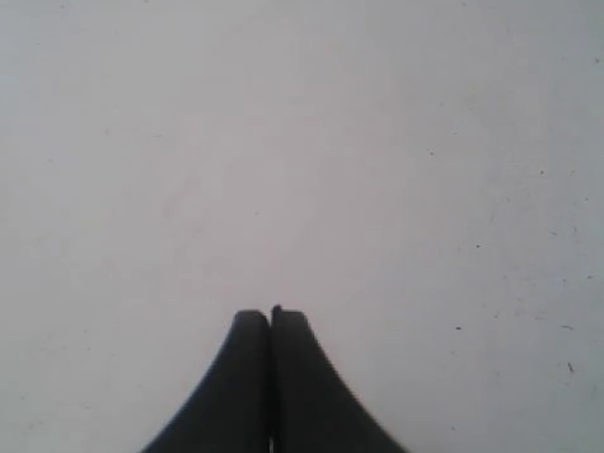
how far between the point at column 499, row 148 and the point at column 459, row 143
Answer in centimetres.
1.8cm
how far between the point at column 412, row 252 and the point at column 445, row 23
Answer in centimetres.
16.6cm
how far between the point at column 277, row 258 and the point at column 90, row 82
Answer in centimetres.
15.9cm
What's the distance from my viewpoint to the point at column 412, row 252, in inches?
10.8in
